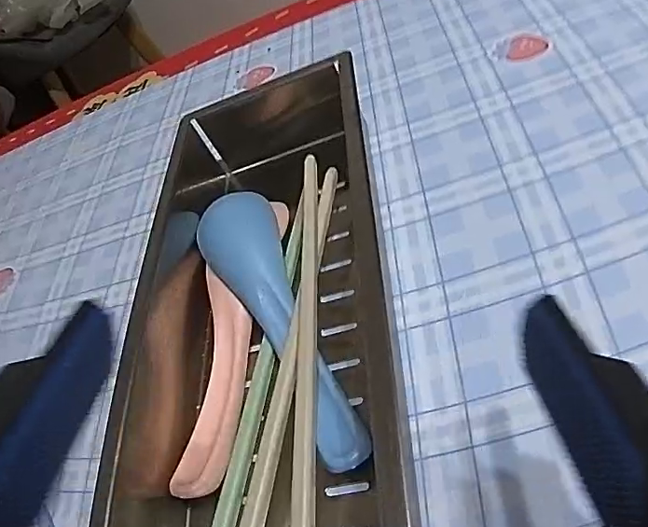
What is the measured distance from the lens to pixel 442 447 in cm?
17.2

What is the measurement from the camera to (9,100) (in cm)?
84.1

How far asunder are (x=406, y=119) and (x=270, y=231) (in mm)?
98

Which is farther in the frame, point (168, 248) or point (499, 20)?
point (499, 20)

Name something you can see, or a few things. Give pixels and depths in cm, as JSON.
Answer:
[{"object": "long steel tray", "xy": [383, 366], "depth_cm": 15.2}, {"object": "pink spoon", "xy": [215, 403], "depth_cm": 20.8}, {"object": "blue spoon", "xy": [262, 282], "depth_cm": 22.3}]

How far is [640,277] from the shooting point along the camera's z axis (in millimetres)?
175

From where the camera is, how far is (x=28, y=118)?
920 millimetres

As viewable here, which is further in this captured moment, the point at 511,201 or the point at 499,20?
the point at 499,20

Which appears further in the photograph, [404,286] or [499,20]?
[499,20]

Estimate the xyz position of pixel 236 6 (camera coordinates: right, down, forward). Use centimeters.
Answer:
(-18.8, -54.2, 112.4)

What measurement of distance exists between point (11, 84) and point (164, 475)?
0.92 m

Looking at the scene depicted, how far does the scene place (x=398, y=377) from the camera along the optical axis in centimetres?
15.1

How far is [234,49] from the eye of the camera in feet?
1.37

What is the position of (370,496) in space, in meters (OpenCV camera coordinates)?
(0.015, 0.074, 0.171)

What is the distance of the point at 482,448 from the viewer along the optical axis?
16.7 cm

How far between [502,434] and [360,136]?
12.2 cm

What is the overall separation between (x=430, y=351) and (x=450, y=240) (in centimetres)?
4.9

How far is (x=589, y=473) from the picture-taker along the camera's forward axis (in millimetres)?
87
